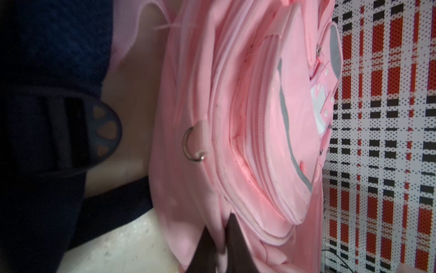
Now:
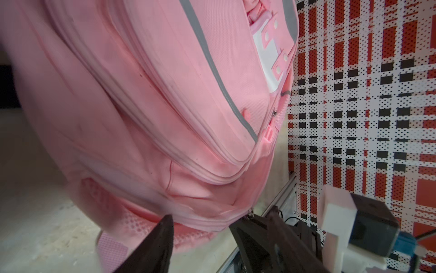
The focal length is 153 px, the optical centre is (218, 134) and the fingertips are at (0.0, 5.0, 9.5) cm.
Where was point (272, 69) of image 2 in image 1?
[321, 113]
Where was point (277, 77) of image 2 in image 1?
[324, 120]
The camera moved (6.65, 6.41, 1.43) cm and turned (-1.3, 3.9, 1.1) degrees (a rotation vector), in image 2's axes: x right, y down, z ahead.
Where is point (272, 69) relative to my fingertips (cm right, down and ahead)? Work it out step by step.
Same point in image 1: (321, 113)
Lens distortion: small
With the camera's turn undone = (321, 113) rotated by (1.3, -3.9, -1.1) degrees = (306, 109)
Disparity in y = 109 − 69 = 40 px
Pixels from centre = 109 − 134 = -25 px
Depth = (focal length × move down − pixels from centre × move ahead) / disparity = (153 × 6.41 − (-25) × 1.43) / 40 = (980.73 − (-35.75)) / 40 = 1016.48 / 40 = 25.4 cm
Right of the camera ≈ 9.0 cm
Down from the camera ≈ -10.2 cm
From the fingertips = (right, down, depth) − fingertips = (9.0, -10.2, 25.4) − (0.0, 5.0, 9.5) = (9.0, -15.2, 15.9) cm
Between the fingers? no
